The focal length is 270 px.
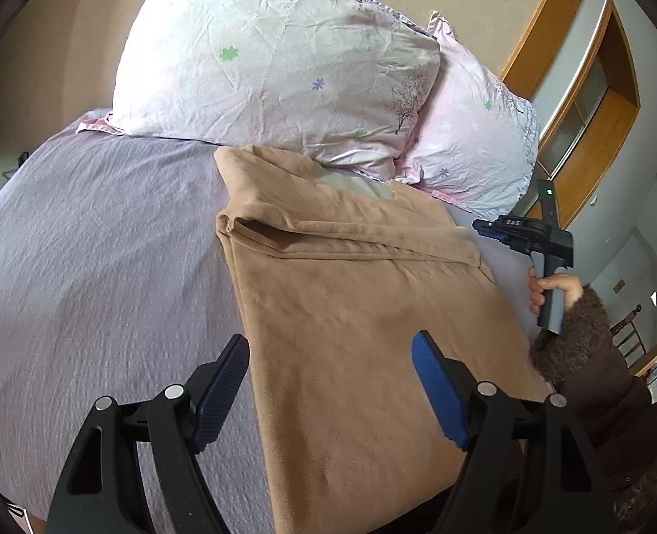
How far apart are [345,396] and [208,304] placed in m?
0.12

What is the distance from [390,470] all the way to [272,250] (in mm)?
197

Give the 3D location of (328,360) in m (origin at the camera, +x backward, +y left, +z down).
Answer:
(-0.185, 0.000, 0.066)

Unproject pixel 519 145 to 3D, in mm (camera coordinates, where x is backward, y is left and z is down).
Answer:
(-490, -471, -302)

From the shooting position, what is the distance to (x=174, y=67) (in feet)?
0.78

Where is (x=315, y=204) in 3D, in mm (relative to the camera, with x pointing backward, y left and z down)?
(-316, 16, -75)

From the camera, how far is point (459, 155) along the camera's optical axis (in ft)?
1.59

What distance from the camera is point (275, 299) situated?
0.20m

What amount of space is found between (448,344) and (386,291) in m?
0.09

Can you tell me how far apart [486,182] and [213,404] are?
2.196 ft

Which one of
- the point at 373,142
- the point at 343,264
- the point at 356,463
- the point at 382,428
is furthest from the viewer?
the point at 373,142

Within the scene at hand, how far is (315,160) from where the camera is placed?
0.41 meters

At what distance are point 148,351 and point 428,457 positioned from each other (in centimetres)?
20.7

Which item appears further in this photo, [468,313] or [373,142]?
[373,142]

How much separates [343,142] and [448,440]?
0.42m

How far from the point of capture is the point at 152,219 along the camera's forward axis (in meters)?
0.21

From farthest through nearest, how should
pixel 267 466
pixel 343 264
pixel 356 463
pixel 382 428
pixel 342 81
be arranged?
pixel 342 81, pixel 343 264, pixel 382 428, pixel 356 463, pixel 267 466

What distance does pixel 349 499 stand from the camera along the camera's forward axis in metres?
0.12

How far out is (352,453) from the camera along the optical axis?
0.14 meters

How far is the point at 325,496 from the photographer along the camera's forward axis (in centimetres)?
11.3

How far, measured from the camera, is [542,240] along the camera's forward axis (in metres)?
0.27

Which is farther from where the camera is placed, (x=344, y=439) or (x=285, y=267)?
(x=285, y=267)
